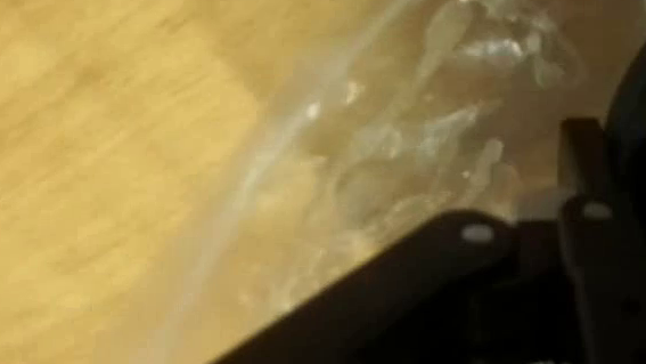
How far is the surface at 607,174 from me, looking through this camera? A rough figure will do. Reply in plain English. -> The depth is 137 mm.
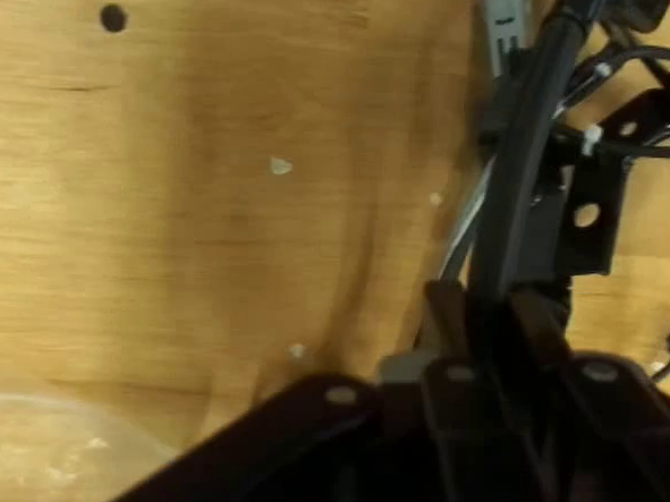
How far is the surface at 53,94 from me, looking through this camera? A rough figure will do. Reply in plain English. -> The depth is 297 mm.
